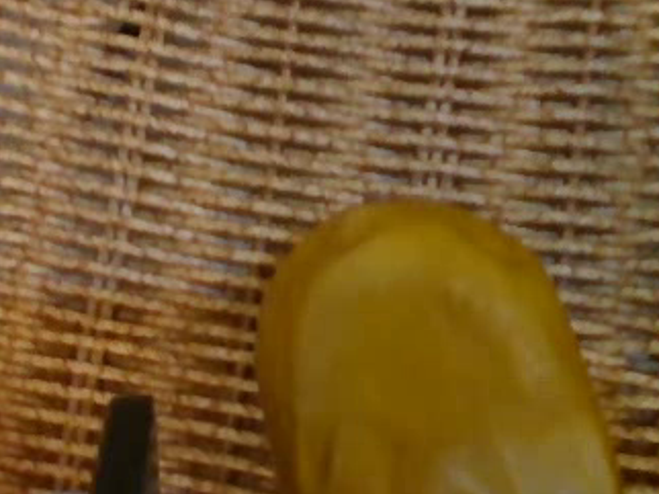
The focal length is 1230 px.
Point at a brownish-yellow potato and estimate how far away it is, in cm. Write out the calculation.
Position in the image: (447, 466)
Opposite edges: (279, 465), (592, 391)
Size in the image = √((592 − 279)² + (465 − 391)²) = 322 px
Real size ≈ 5.1 cm
Distance = focal length × real size / size in the image = 1230 × 5.1 / 322 = 19.5 cm
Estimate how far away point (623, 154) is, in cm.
24.0
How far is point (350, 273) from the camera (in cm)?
20.4
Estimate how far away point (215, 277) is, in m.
0.245
